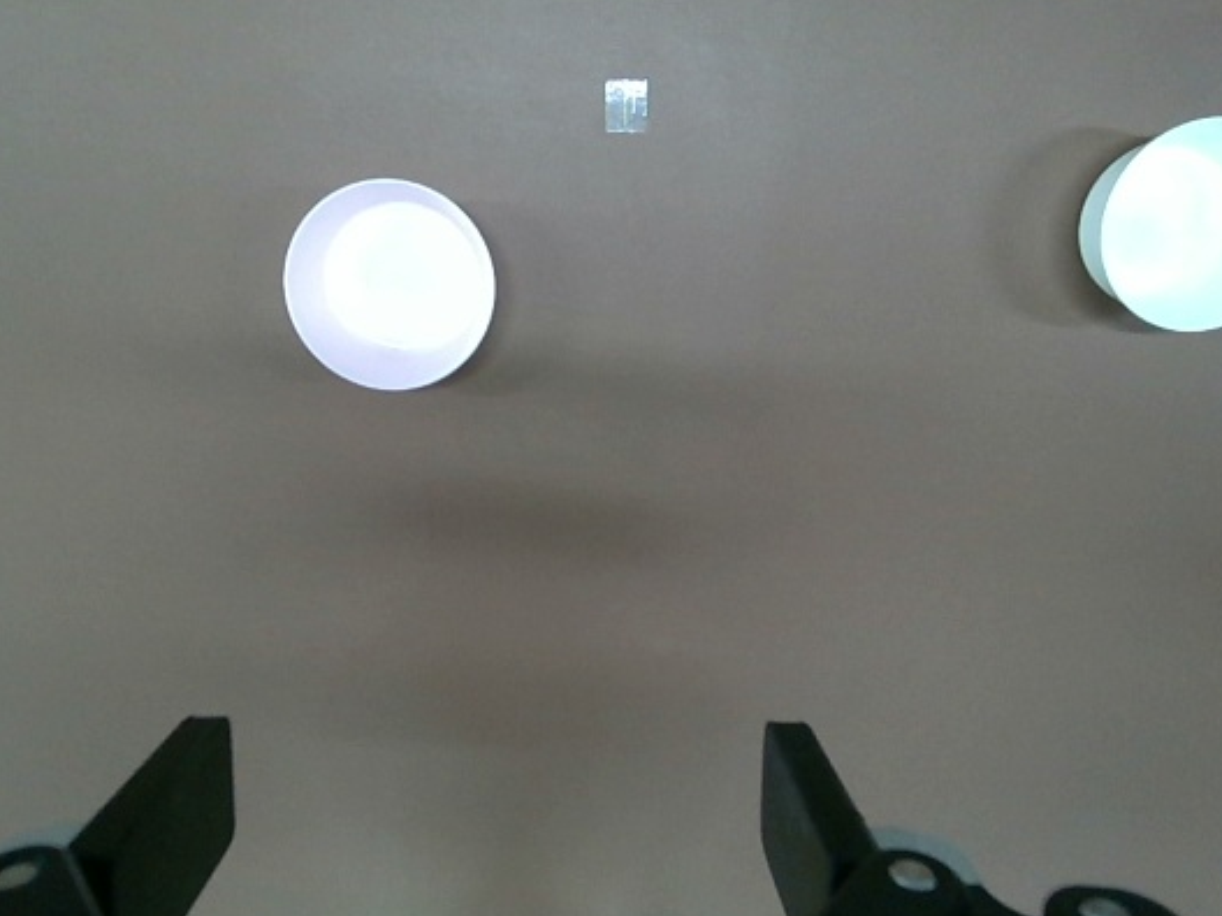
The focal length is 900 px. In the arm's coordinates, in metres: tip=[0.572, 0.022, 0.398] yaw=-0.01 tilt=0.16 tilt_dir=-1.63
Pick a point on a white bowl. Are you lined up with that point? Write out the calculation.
White bowl: pixel (390, 272)
Spot straight below the gripper: (547, 333)
Offset right in the image ≈ -0.095 m
Offset up in the image ≈ 0.040 m
Image right, in the arm's axes = (cos(yaw), sin(yaw)) = (cos(-0.01), sin(-0.01)) = (1.000, -0.010)
Image up, in the arm's axes = (-sin(yaw), cos(yaw)) = (0.010, 1.000)
Move = offset right × image right + offset up × image up = -0.095 × (1.000, -0.010) + 0.040 × (0.010, 1.000) = (-0.095, 0.041) m
Target = tip + move = (0.572, 0.022) + (-0.095, 0.041) = (0.477, 0.063) m
Length of the move = √((-0.095)² + 0.041²) = 0.103 m
Lined up (within 0.02 m)? 0.103 ≥ 0.02, so no
